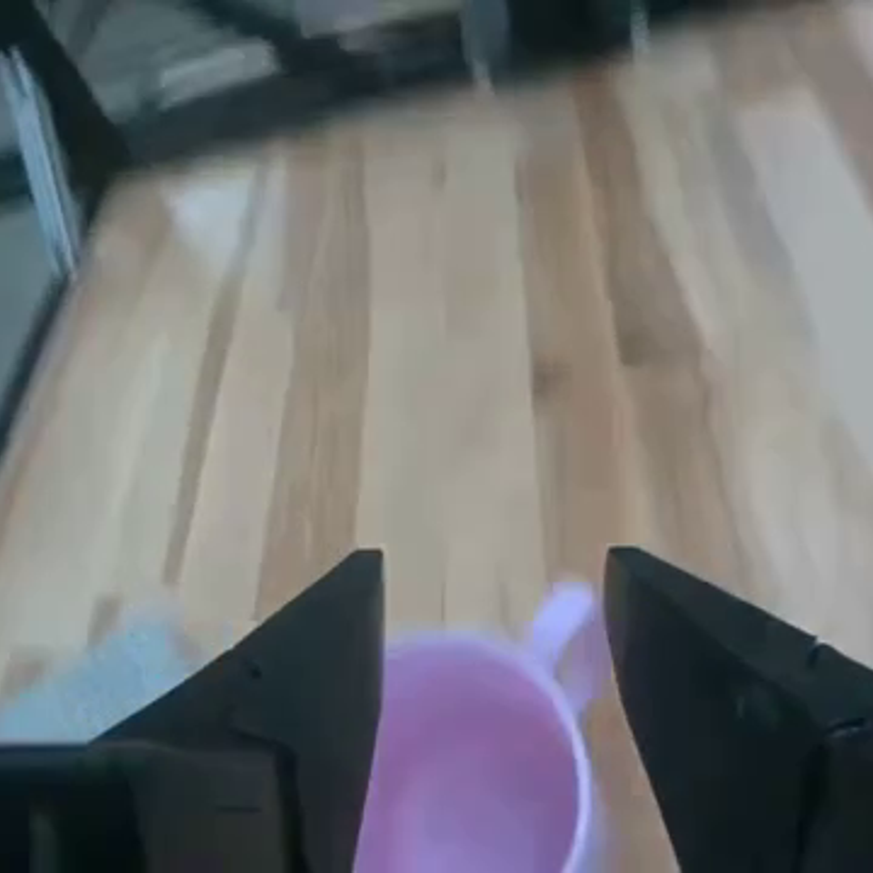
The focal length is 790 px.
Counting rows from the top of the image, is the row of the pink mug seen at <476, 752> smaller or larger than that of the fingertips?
Larger.
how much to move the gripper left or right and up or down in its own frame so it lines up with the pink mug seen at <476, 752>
Right: 0.3 in / down: 5.5 in.
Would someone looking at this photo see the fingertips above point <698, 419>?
No.
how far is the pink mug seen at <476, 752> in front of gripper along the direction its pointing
4.7 in.
